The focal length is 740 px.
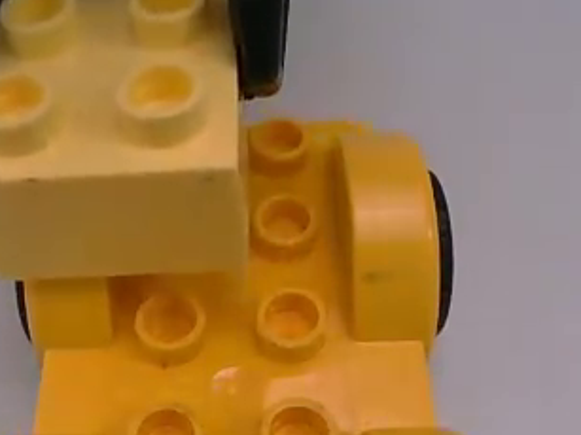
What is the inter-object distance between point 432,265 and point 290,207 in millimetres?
23

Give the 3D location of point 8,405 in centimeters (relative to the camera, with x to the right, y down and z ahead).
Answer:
(-4.5, 3.0, 11.2)

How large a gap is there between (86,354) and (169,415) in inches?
0.62

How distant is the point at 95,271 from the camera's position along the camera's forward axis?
0.086 m

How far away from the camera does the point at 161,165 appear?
0.248ft

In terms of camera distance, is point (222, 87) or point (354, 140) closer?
point (222, 87)

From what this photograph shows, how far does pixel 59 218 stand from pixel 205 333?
2.8cm

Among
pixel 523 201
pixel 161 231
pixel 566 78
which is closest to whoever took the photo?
pixel 161 231

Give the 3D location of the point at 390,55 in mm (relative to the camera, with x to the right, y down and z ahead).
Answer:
(22, -35, 165)

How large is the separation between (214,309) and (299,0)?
100mm

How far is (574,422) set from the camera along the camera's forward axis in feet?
0.377

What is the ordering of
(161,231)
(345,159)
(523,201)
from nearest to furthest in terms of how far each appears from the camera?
1. (161,231)
2. (345,159)
3. (523,201)

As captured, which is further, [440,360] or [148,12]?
[440,360]

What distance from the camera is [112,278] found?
0.325 feet

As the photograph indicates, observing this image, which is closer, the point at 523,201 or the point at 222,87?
the point at 222,87

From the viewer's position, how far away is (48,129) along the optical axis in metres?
0.077

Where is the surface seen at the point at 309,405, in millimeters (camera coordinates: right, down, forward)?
(2, 23, 90)

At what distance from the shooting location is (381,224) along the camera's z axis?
0.098 m

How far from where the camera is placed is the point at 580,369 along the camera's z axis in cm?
12.1

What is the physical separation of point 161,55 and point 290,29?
0.089 meters

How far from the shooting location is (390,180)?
0.101 metres

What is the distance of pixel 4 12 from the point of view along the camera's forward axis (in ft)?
0.279

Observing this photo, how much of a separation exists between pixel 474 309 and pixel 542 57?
0.223ft
